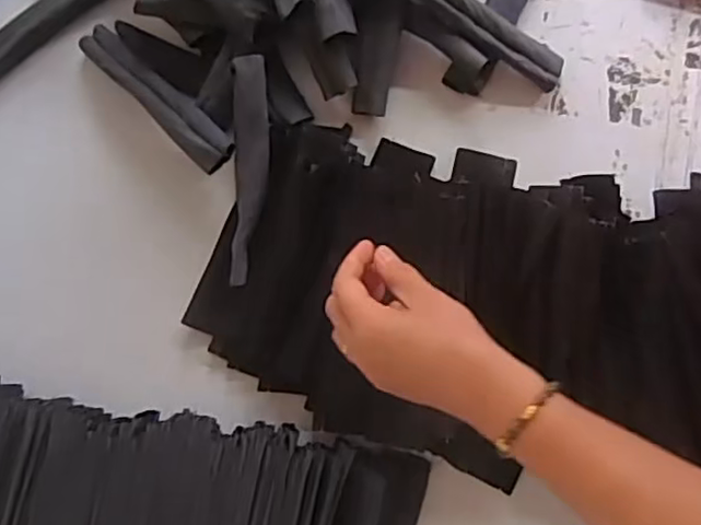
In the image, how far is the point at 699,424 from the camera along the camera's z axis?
1.528 feet

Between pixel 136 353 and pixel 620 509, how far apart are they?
422 mm

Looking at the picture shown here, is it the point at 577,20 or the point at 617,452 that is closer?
the point at 617,452

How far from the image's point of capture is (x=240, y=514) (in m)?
0.554

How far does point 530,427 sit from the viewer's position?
1.271 feet

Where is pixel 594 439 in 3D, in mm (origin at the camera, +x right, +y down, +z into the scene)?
(135, 97, 387)

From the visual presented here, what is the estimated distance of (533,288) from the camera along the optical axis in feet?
1.670

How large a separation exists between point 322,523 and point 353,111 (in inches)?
13.43

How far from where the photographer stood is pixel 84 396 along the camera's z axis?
0.617 m

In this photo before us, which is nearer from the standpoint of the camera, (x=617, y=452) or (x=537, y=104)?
(x=617, y=452)

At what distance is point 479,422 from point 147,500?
0.951 ft

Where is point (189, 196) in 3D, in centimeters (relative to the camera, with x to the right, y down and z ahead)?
(-14.5, -6.1, 63.0)

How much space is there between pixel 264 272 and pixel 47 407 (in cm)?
20.1

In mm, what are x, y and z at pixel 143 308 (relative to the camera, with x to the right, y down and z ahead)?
(-185, 40, 633)

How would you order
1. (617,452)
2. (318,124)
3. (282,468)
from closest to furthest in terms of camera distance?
(617,452) < (282,468) < (318,124)

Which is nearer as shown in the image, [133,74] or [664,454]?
[664,454]

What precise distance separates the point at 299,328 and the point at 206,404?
0.342 ft

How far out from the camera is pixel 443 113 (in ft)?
1.991

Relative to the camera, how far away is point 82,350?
631 millimetres

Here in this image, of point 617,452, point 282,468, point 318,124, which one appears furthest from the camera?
point 318,124

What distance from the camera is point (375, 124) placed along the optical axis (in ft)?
1.990

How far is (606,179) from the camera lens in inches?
20.21

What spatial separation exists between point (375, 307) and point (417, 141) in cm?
22.3
